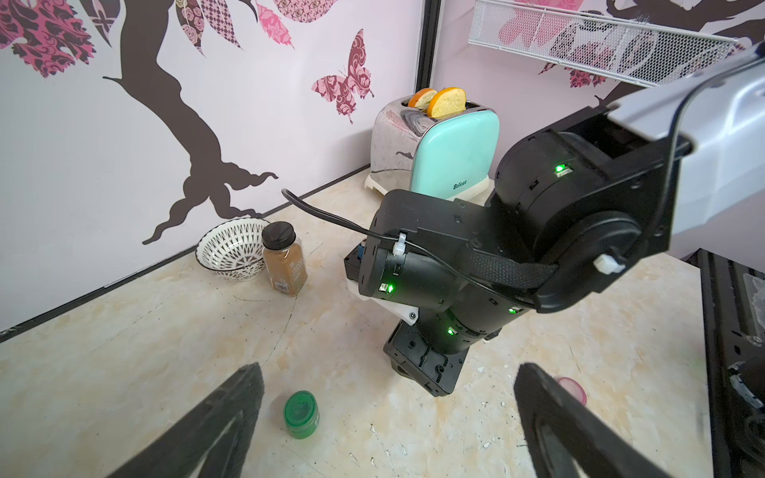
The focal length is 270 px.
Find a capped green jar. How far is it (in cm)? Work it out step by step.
Location: (301, 413)
Edge pixels: (284, 417), (318, 412)
Apparent span = sqrt((318 - 284)**2 + (417 - 412)**2) = 34 px
Actual span ~ 3.4 cm
Depth = focal length * actual span / apparent span = 270 * 3.4 / 34 = 27.0 cm
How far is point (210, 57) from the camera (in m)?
0.420
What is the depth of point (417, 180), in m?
0.504
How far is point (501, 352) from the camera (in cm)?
37.3
